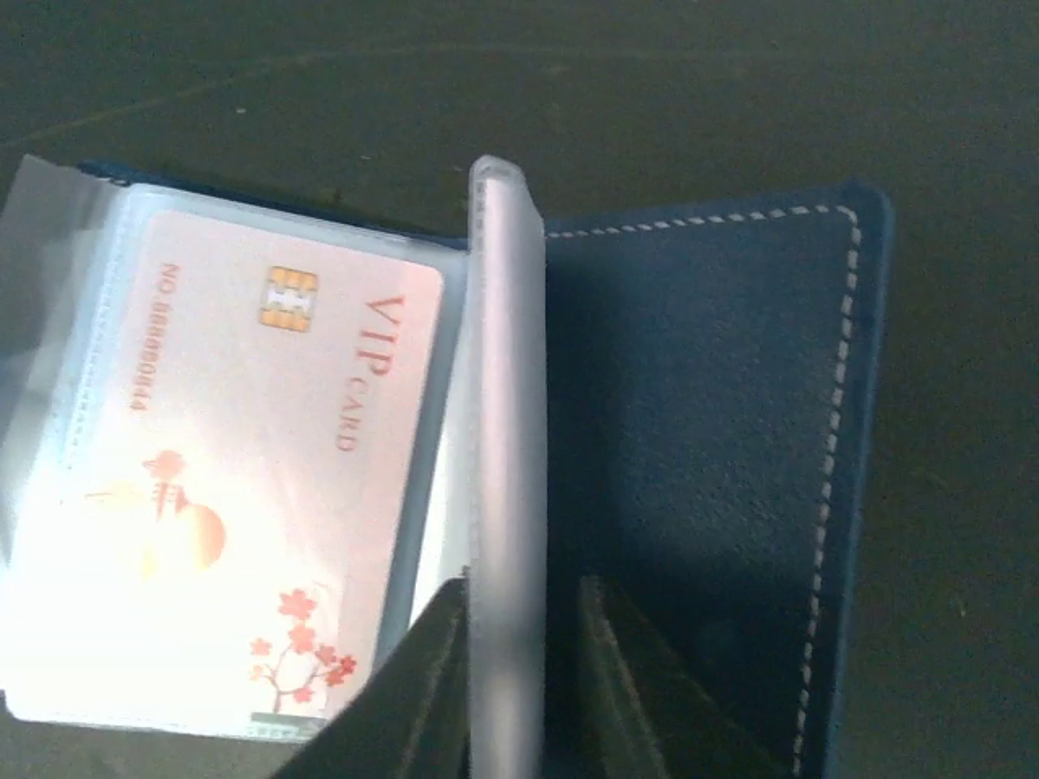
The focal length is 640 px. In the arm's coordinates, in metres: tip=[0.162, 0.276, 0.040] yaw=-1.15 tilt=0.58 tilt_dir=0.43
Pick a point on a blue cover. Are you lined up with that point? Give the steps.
Blue cover: pixel (672, 512)
Going straight down, the gripper lands at: (531, 612)
Gap right in the image ≈ 0.020 m
Gap up in the image ≈ 0.015 m
Image right, in the arm's axes = (cos(yaw), sin(yaw)) = (cos(-1.15), sin(-1.15)) = (0.408, -0.913)
Image up, in the arm's axes = (-sin(yaw), cos(yaw)) = (0.913, 0.408)
Move = gap right × image right + gap up × image up = 0.020 × (0.408, -0.913) + 0.015 × (0.913, 0.408) = (0.022, -0.012) m
New position = tip + move = (0.162, 0.276) + (0.022, -0.012) = (0.184, 0.264) m
Distance to move = √(0.022² + (-0.012)²) = 0.025 m
Lined up (within 0.02 m)? 0.025 ≥ 0.02, so no
